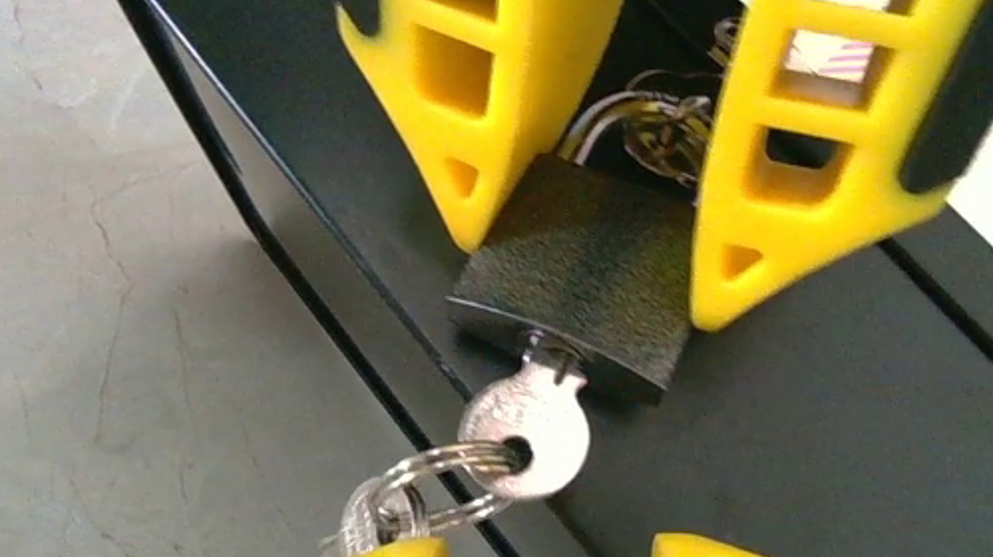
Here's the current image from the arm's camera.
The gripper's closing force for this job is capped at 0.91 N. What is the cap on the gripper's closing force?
0.91 N
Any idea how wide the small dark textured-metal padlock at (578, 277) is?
Roughly 29 mm.
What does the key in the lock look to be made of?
Silvery metal
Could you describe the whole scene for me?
A dark padlock lies on a black surface between two yellow gripper fingers, with a silvery key sitting in its keyhole. Metal rings hang from the key, and another key or tag is partly visible on them. A grey, faintly cracked-looking surface fills the left side.
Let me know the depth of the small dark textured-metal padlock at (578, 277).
Roughly 106 mm.
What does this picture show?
It shows yellow gripper fingers on either side of a dark padlock that has a key in it, on top of a black surface.
